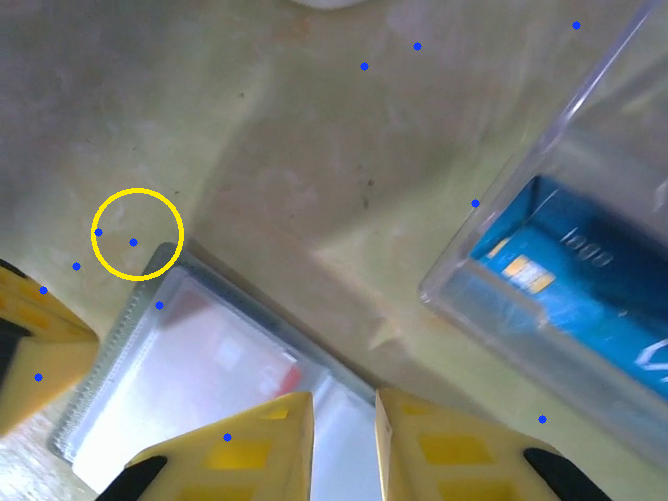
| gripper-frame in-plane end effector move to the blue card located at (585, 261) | Right by 0.058 m and up by 0.029 m |
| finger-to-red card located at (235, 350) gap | 0.067 m |
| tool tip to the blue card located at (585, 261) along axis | 0.019 m |
